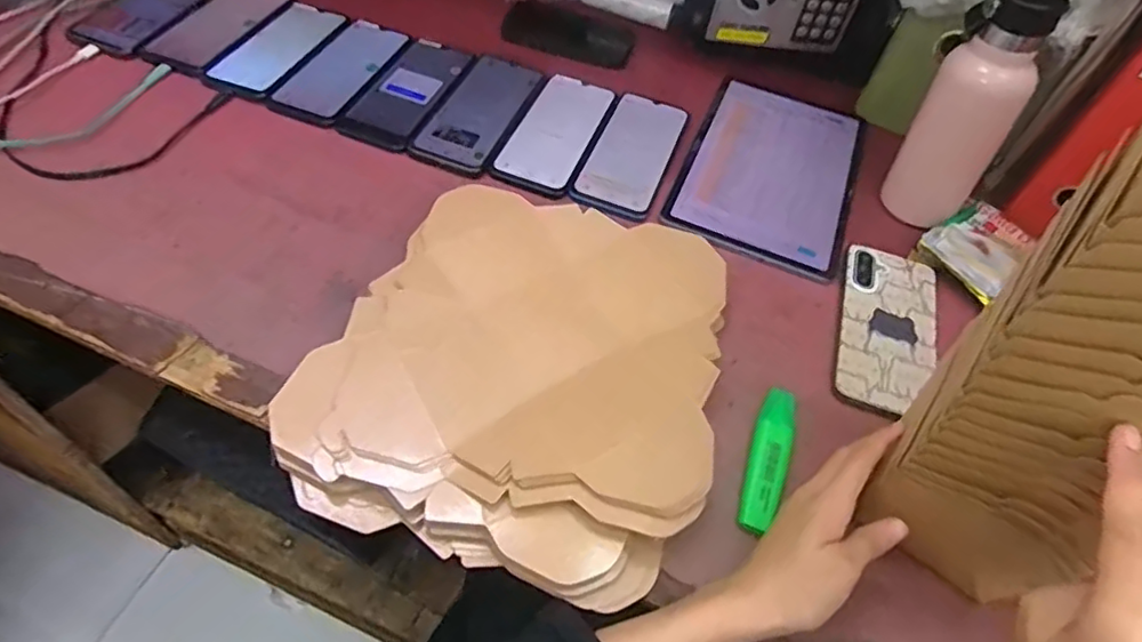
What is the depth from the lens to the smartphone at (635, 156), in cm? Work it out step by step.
Edges: (652, 101), (604, 210)
Physical span parallel to the image plane ≈ 11.9 cm
Span in the image = √((652 − 604)² + (210 − 101)²) = 119 px
Focal length ≈ 650 px
Distance from the camera = focal length × physical span ÷ span in the image = 650 × 11.9 ÷ 119 = 65.0 cm
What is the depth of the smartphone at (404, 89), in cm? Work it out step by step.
Edges: (439, 46), (365, 142)
Physical span parallel to the image plane ≈ 12.5 cm
Span in the image = √((439 − 365)² + (142 − 46)²) = 121 px
Distance from the camera = focal length × physical span ÷ span in the image = 650 × 12.5 ÷ 121 = 67.1 cm
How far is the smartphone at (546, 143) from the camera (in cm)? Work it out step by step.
Edges: (578, 79), (521, 186)
Physical span parallel to the image plane ≈ 12.1 cm
Span in the image = √((578 − 521)² + (186 − 79)²) = 121 px
Distance from the camera = focal length × physical span ÷ span in the image = 650 × 12.1 ÷ 121 = 65.0 cm
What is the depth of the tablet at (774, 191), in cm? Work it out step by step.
Edges: (682, 166), (845, 223)
Physical span parallel to the image plane ≈ 17.2 cm
Span in the image = √((845 − 682)² + (223 − 166)²) = 173 px
Distance from the camera = focal length × physical span ÷ span in the image = 650 × 17.2 ÷ 173 = 64.6 cm
